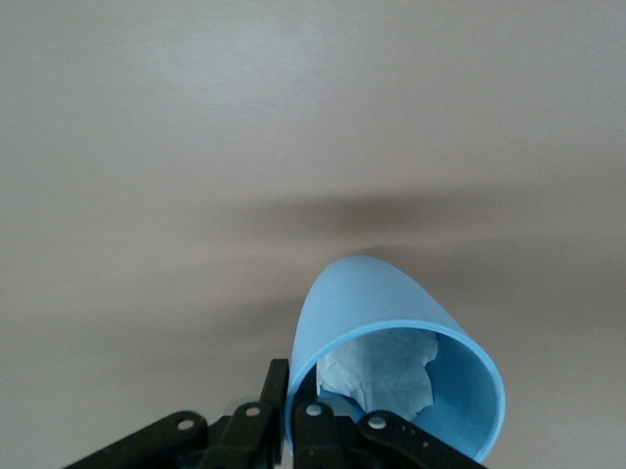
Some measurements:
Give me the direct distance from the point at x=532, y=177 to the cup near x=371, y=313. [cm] 21.9 cm.
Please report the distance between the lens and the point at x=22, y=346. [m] 0.317 m.
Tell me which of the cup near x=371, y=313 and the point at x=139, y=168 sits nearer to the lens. The cup near x=371, y=313.
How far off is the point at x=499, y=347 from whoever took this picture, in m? 0.325 m.
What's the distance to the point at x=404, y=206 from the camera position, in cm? 28.9 cm.
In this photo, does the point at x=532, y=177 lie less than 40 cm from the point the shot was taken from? Yes.
